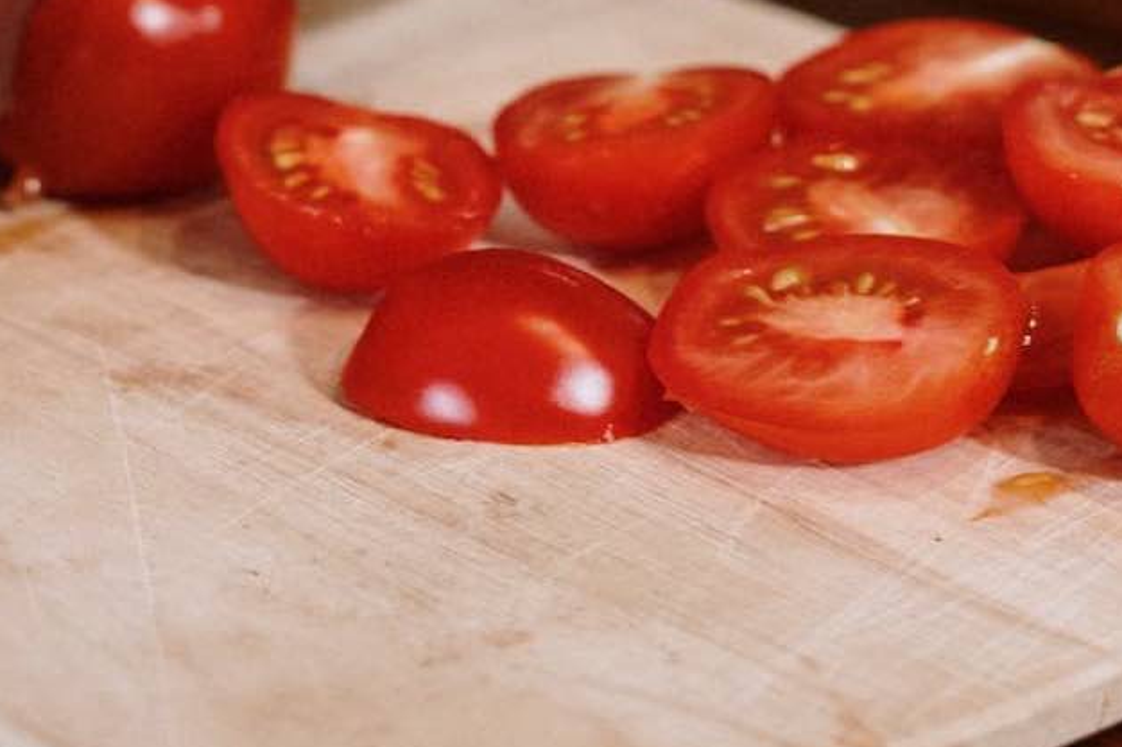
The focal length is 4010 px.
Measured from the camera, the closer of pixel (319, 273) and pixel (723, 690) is pixel (723, 690).
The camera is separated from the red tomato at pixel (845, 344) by 0.548 meters.
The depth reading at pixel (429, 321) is 0.567 meters.
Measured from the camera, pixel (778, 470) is 0.552 meters away.
